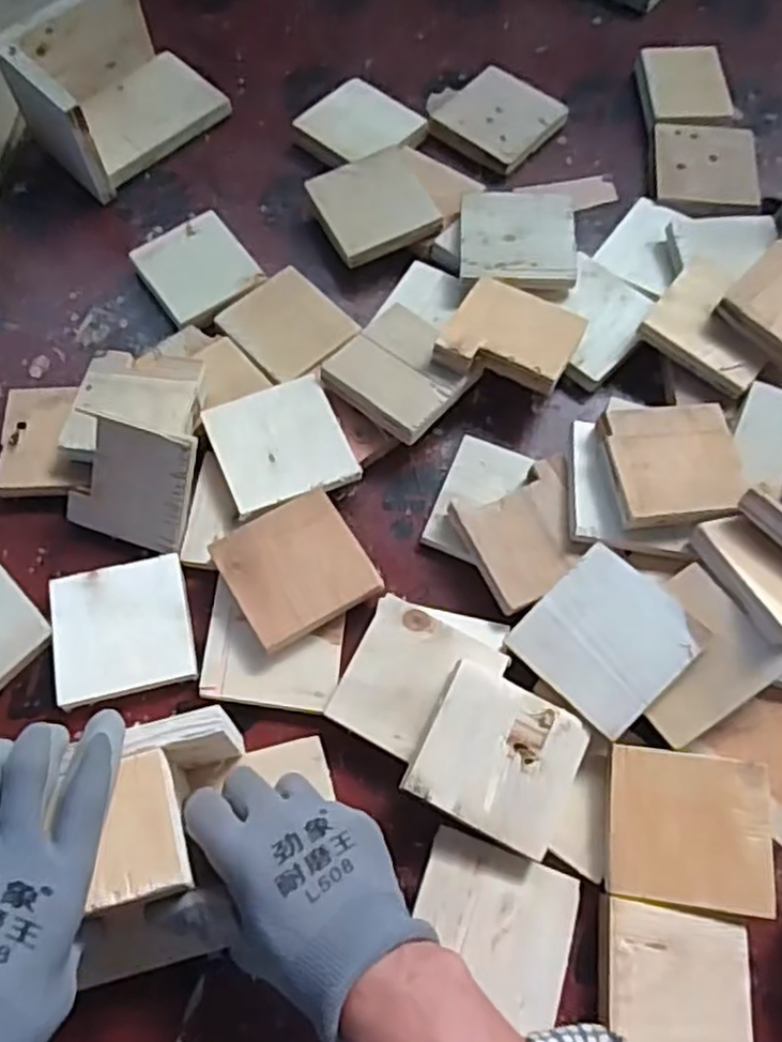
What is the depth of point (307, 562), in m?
0.516
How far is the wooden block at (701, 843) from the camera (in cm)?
45.3
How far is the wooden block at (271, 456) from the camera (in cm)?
56.5
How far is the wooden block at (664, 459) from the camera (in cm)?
52.3
